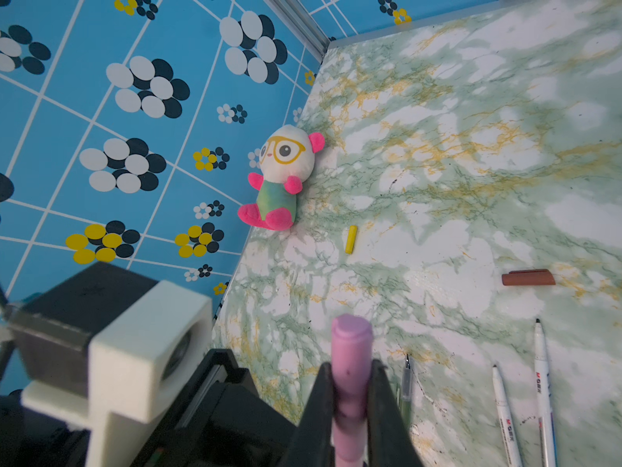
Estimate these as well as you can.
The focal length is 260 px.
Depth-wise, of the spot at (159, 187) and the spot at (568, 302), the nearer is the spot at (568, 302).
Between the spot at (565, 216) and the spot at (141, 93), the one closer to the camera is the spot at (565, 216).
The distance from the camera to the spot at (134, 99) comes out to 50.1 centimetres.
